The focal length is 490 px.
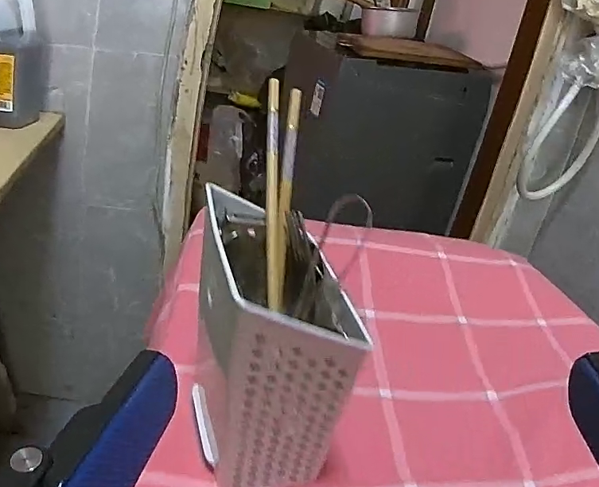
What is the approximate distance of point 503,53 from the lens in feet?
4.28

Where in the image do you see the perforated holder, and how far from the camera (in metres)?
(285, 380), 0.238 metres

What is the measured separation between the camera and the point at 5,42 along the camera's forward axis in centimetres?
62.7

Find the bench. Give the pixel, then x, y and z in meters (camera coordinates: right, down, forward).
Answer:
[460,460], at (0.120, 0.171, 0.340)

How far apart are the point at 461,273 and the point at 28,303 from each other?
91.1 centimetres

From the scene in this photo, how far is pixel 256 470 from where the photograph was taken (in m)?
0.28

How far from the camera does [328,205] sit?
1.44m

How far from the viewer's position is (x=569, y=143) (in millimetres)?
959

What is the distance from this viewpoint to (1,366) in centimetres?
97.9

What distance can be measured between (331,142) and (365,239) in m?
0.78

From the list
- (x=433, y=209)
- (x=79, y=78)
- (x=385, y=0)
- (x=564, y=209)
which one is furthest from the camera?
(x=385, y=0)

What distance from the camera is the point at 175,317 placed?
0.43 meters

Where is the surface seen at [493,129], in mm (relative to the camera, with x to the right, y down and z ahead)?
(456, -271, 1075)

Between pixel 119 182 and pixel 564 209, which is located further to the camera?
pixel 564 209

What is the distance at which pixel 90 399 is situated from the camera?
115.6 centimetres

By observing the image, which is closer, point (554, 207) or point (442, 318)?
point (442, 318)

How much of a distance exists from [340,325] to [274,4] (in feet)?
6.33

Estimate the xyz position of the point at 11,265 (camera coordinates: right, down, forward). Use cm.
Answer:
(-62.2, 5.4, 92.1)

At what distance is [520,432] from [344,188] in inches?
43.05
